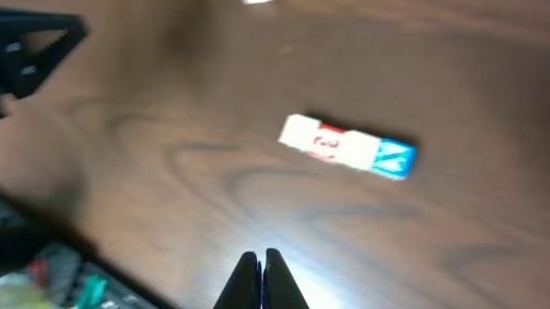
I want the one farther from the camera, the spot at 494,201 or the spot at 233,30.
A) the spot at 233,30
B) the spot at 494,201
=> A) the spot at 233,30
the spot at 385,33 vs the spot at 15,295, which is further away
A) the spot at 385,33
B) the spot at 15,295
=> B) the spot at 15,295
Please estimate how far the spot at 233,30 lies from the spot at 494,201.
A) 1.295 metres
B) 0.663 metres
C) 2.529 metres
D) 0.339 metres
=> D) 0.339 metres
Tell me the distance from the viewpoint to the spot at 145,203.
A) 0.203 metres
B) 0.095 metres
C) 0.435 metres
D) 0.931 metres
=> C) 0.435 metres
Quick sanity check: the spot at 236,0 more than 0.2 metres out from the camera?
A) Yes
B) No
=> A) Yes
depth of the spot at 171,237
A) 0.415 metres
B) 0.209 metres
C) 0.821 metres
D) 1.626 metres
=> A) 0.415 metres
What is the direct line distance between the spot at 171,237 and the spot at 15,295?
A) 0.234 metres
B) 0.112 metres
=> A) 0.234 metres
